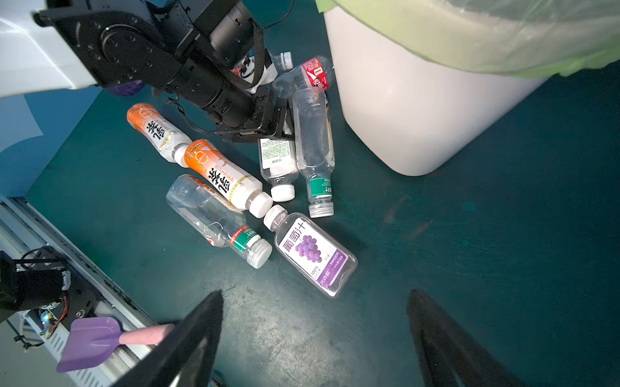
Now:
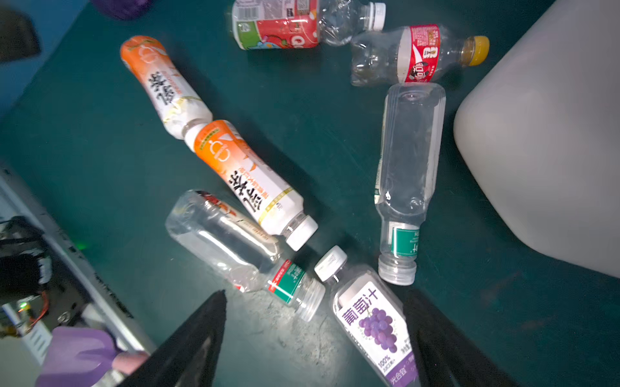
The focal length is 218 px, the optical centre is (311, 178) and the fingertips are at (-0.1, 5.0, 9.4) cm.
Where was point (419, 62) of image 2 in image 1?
[315, 78]
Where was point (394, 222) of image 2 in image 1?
[311, 175]
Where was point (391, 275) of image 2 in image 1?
[315, 211]
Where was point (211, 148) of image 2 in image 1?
[195, 156]
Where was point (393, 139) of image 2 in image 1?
[300, 124]
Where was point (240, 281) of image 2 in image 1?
[211, 236]
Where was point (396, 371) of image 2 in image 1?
[323, 274]
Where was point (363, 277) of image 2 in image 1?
[293, 217]
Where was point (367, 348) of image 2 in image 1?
[303, 264]
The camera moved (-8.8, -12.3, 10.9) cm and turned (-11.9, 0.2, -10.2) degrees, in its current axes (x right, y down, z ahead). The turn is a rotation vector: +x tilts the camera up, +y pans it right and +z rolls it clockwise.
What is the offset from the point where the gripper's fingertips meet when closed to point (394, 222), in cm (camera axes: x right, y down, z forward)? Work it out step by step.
Same point in image 1: (311, 175)
Lens distortion: small
Corrected for the turn = (311, 175) rotated by (11.9, -0.2, 10.2) degrees = (315, 129)
Parallax in y = 129 - 222 = -93 px
Pixels from centre = 129 - 178 = -49 px
Depth = (focal length * move down - pixels from centre * move ahead) / parallax = (218 * (-12.3) - (-49) * 10.9) / (-93) = (-2681.4 - (-534.1)) / (-93) = -2147.3 / (-93) = 23.1 cm
Right of the camera: about 8.8 cm
Down from the camera: about 4.4 cm
From the fingertips = (right, down, depth) - fingertips = (8.8, 4.4, 23.1) - (-0.1, 5.0, 9.4) = (8.9, -0.6, 13.7) cm
Would the fingertips close on that exact spot? no
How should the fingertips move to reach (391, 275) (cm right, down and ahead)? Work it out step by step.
Same point in image 1: (315, 211)
Lens distortion: small
Corrected for the turn = (315, 211) rotated by (11.9, -0.2, 10.2) degrees = (312, 166)
Parallax in y = 166 - 275 = -109 px
Pixels from centre = 166 - 178 = -12 px
Depth = (focal length * move down - pixels from centre * move ahead) / parallax = (218 * (-12.3) - (-12) * 10.9) / (-109) = (-2681.4 - (-130.8)) / (-109) = -2550.6 / (-109) = 23.4 cm
Right of the camera: about 8.6 cm
Down from the camera: about 9.8 cm
From the fingertips = (right, down, depth) - fingertips = (8.6, 9.8, 23.4) - (-0.1, 5.0, 9.4) = (8.7, 4.8, 14.0) cm
Would the fingertips close on that exact spot? no
